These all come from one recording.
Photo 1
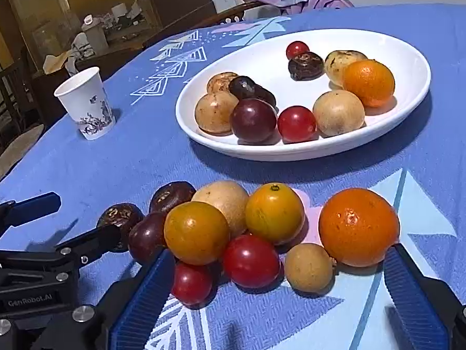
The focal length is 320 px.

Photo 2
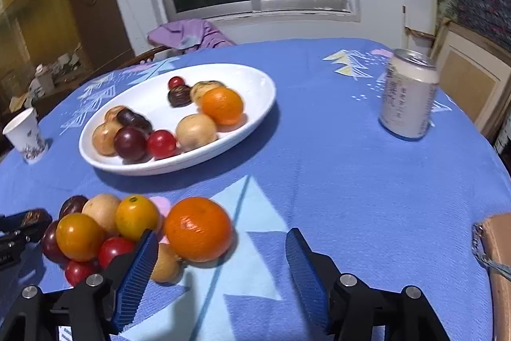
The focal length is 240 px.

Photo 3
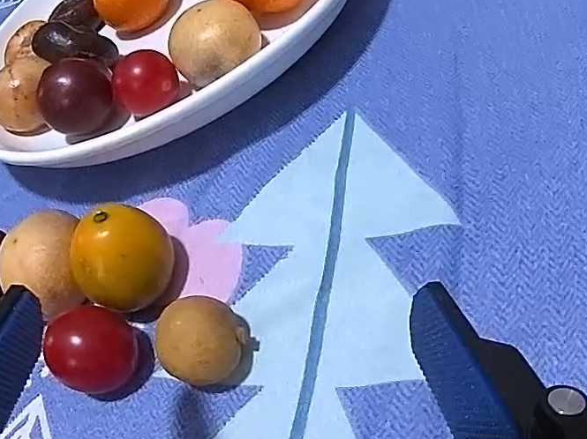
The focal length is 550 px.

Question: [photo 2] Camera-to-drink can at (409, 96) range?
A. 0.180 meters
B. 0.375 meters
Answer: A

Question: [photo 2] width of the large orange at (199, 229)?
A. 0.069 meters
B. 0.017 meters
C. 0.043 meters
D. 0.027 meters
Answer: C

